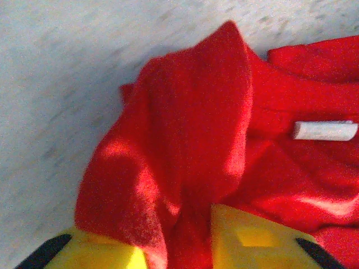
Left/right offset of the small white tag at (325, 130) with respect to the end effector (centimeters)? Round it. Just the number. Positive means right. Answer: 7
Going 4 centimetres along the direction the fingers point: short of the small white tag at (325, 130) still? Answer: No.
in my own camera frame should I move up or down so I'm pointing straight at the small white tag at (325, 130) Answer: up
